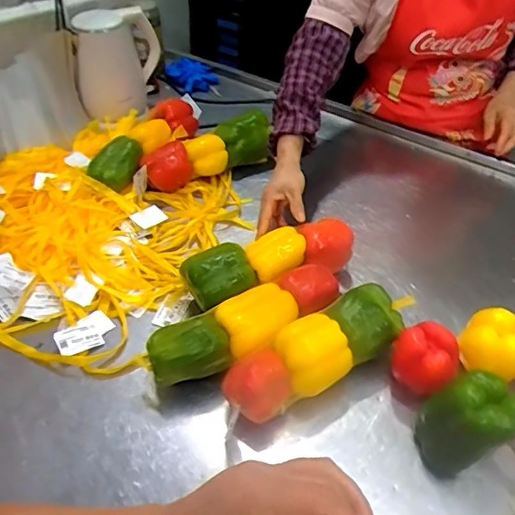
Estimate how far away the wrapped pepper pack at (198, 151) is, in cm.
98.4
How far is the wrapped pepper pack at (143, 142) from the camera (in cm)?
98.2
